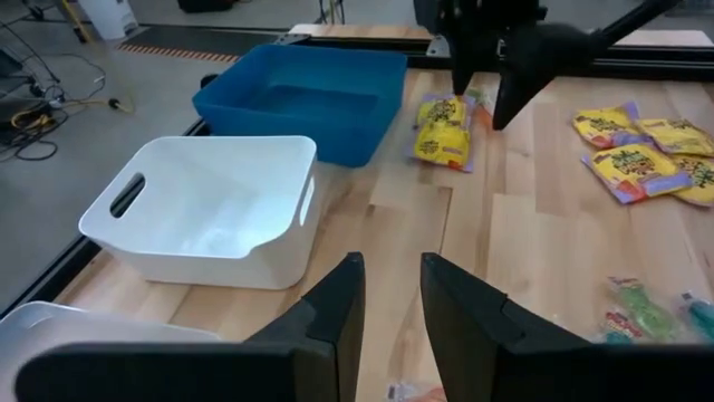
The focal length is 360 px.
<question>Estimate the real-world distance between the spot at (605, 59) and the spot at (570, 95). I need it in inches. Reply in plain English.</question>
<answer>3.8 inches</answer>
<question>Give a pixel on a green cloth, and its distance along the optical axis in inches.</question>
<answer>No green cloth in view, so I can't say.</answer>
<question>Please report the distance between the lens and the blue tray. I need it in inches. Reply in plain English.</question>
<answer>Somewhere near 23.4 inches.</answer>
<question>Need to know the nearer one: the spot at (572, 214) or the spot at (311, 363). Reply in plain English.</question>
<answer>That's the spot at (311, 363).</answer>
